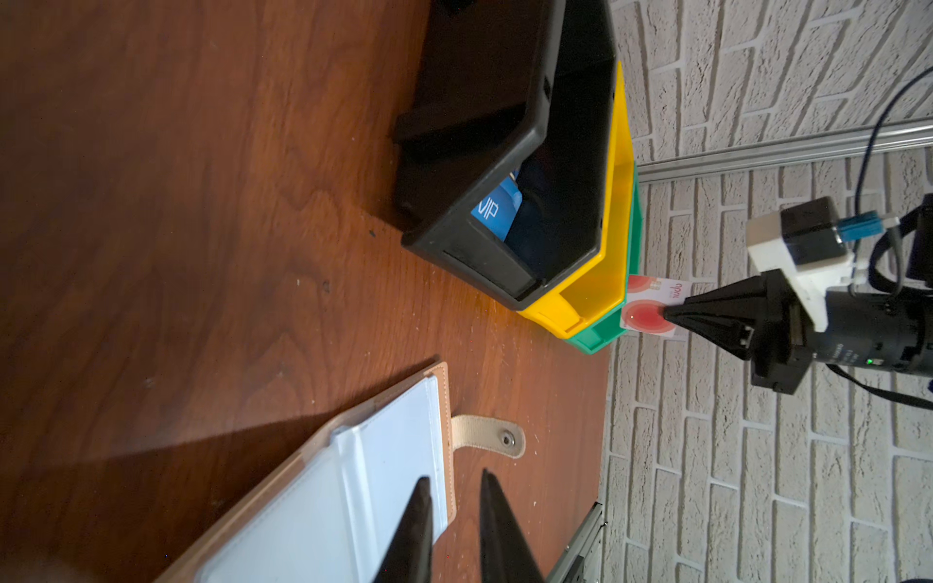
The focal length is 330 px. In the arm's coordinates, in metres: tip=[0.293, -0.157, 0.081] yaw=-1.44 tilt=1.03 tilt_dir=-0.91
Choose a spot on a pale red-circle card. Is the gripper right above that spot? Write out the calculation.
Pale red-circle card: pixel (644, 318)
Going straight down, the gripper lands at: (314, 436)
Offset right in the image ~ 0.357 m
Offset up in the image ~ 0.029 m
Image right, in the arm's axes = (cos(yaw), sin(yaw)) = (cos(-1.44), sin(-1.44)) = (0.130, -0.991)
Image up, in the arm's axes = (-sin(yaw), cos(yaw)) = (0.991, 0.130)
Move = offset right * image right + offset up * image up = 0.357 * (0.130, -0.991) + 0.029 * (0.991, 0.130) = (0.075, -0.350) m
New position = tip + move = (0.293, -0.157) + (0.075, -0.350) = (0.368, -0.507) m
Distance to move = sqrt(0.075**2 + (-0.350)**2) = 0.358 m
Lined up (within 0.02 m)? 0.358 >= 0.02, so no
